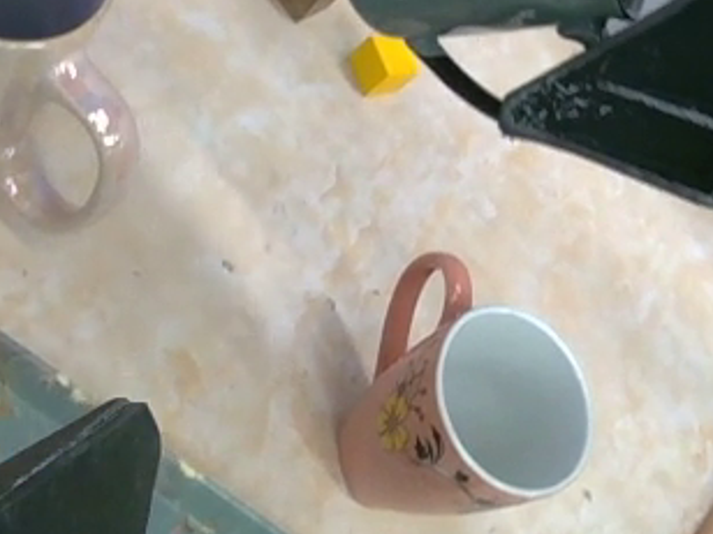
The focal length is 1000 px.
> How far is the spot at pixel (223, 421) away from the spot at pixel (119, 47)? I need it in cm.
approx. 18.8 cm
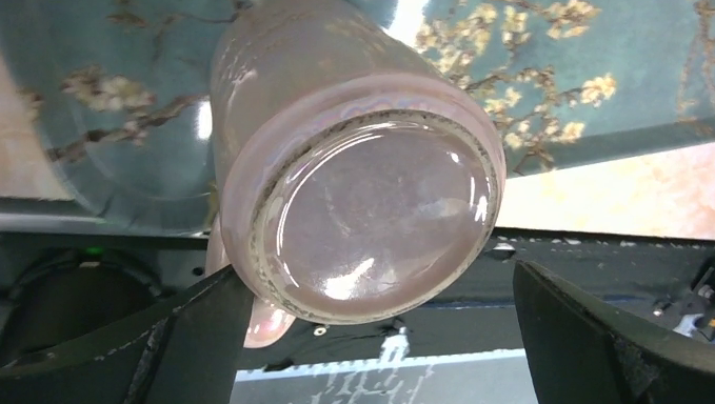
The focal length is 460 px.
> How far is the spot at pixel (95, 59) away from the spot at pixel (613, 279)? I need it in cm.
approx. 40.9 cm
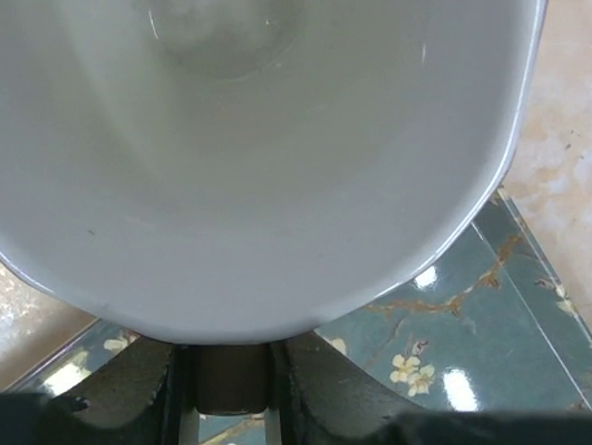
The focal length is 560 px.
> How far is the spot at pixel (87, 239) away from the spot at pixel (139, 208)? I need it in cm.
approx. 1.2 cm
